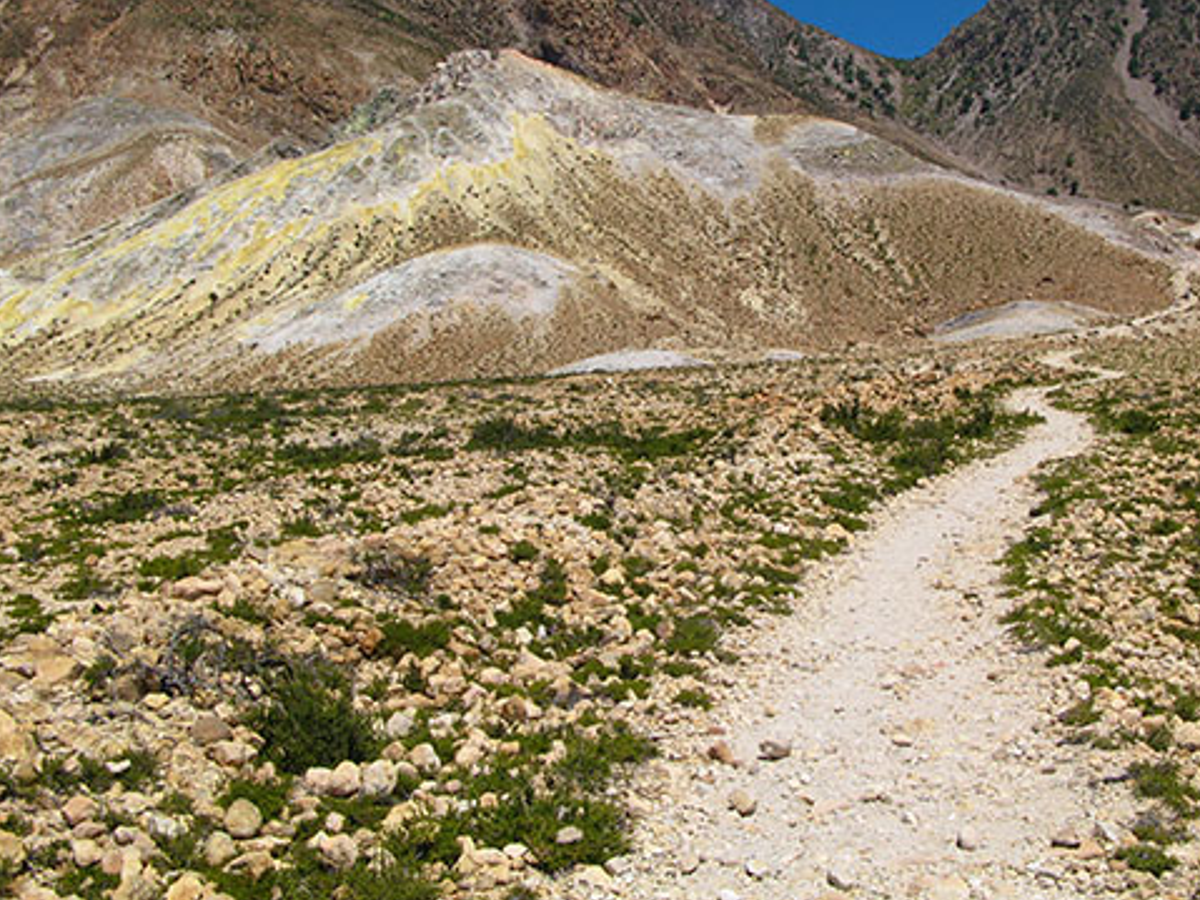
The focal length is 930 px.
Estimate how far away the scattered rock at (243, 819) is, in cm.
685.2
